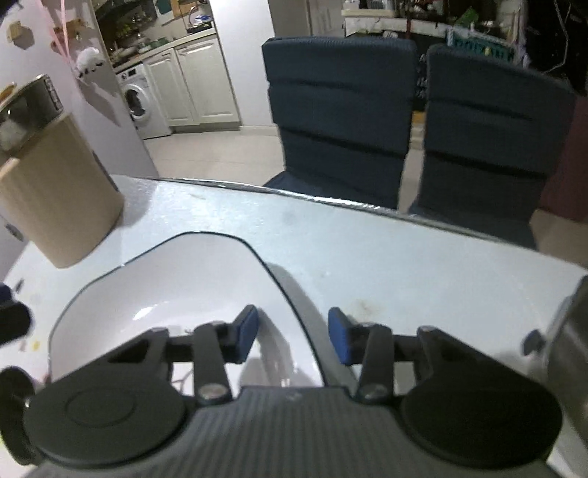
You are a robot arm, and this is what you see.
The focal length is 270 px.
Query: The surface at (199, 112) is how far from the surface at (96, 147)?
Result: Estimated: 1533 mm.
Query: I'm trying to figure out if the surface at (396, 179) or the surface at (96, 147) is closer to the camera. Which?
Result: The surface at (396, 179) is nearer the lens.
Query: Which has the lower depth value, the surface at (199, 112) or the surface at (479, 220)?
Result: Should be the surface at (479, 220).
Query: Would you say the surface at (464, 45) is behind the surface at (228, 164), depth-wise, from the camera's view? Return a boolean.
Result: false
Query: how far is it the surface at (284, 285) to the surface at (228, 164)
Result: ~1661 mm
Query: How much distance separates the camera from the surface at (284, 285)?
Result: 173 mm or so.
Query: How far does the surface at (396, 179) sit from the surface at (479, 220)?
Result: ~255 mm
